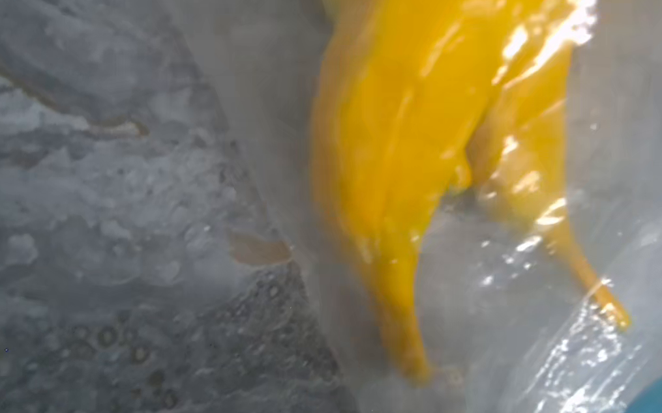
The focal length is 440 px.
1. How far is the surface at x=237, y=209 from me, looking through this camera? No need to be exact.
approximately 0.12 m
2. How far is the surface at x=8, y=103 from me, looking through this camera? No need to be exact.
approximately 0.11 m
3. How far is the surface at x=202, y=365 from me, looking through this camera? No need to be exact.
approximately 0.11 m
4. How far is the surface at x=93, y=349 from me, looking through this camera? No need to be exact.
approximately 0.11 m
5. How far is the surface at x=586, y=408 from me, looking through this camera? No need to be exact.
approximately 0.13 m
